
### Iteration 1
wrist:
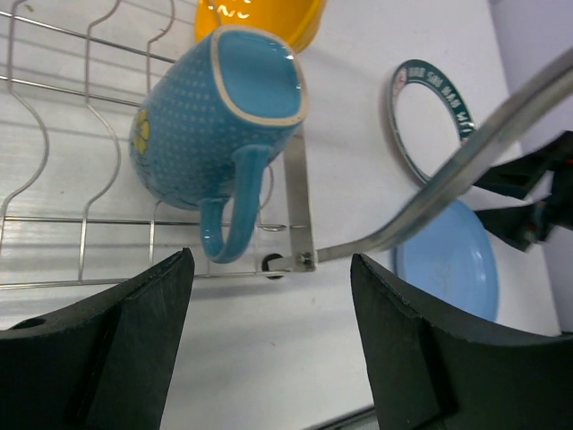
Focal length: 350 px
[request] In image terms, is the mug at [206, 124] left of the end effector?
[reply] yes

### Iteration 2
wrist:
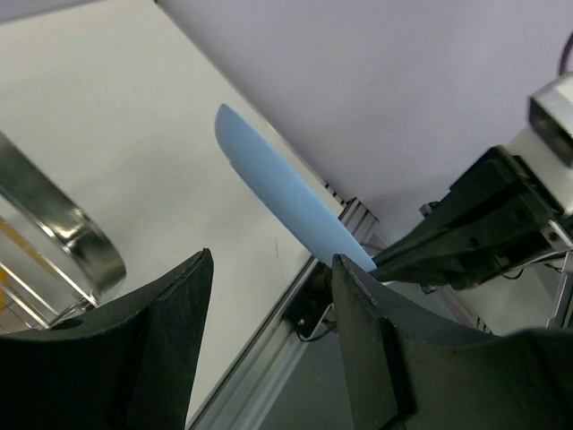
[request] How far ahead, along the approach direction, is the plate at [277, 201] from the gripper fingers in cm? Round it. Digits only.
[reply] 8
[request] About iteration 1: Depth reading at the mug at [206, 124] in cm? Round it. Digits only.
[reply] 16
